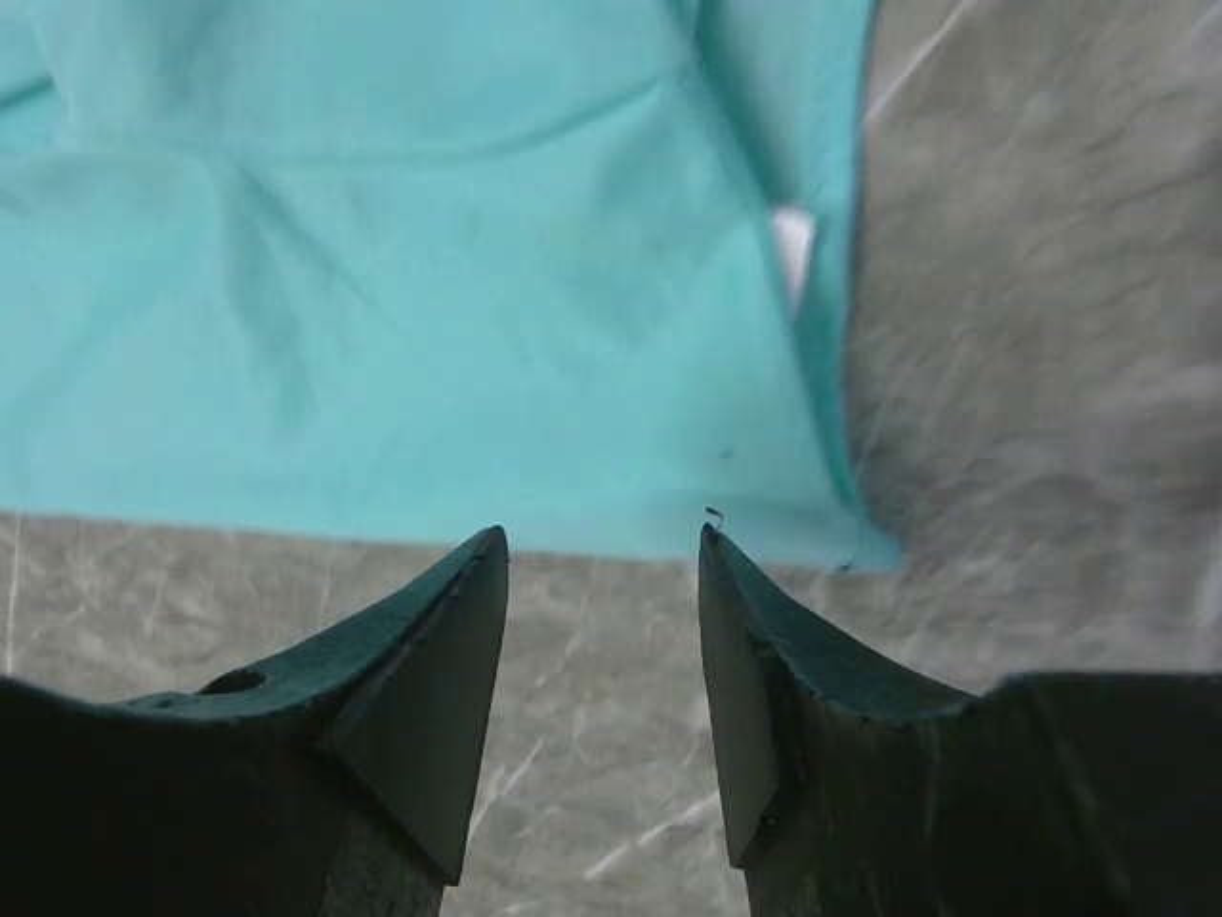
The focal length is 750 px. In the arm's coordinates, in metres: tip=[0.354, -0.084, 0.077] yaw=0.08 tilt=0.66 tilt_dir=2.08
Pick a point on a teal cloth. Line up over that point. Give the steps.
Teal cloth: at (363, 268)
Spot straight below the gripper: (678, 462)
Gap right in the picture ≈ -0.097 m
Gap up in the picture ≈ 0.051 m
Picture right, in the arm's axes = (cos(yaw), sin(yaw)) = (cos(0.08), sin(0.08)) = (0.997, 0.080)
Picture up, in the arm's axes = (-sin(yaw), cos(yaw)) = (-0.080, 0.997)
Move = gap right × picture right + gap up × picture up = -0.097 × (0.997, 0.080) + 0.051 × (-0.080, 0.997) = (-0.101, 0.043) m
Goal = tip + move = (0.354, -0.084) + (-0.101, 0.043) = (0.253, -0.041) m
Length of the move = √((-0.101)² + 0.043²) = 0.110 m
Already lined up (within 0.02 m)? 0.110 ≥ 0.02, so no
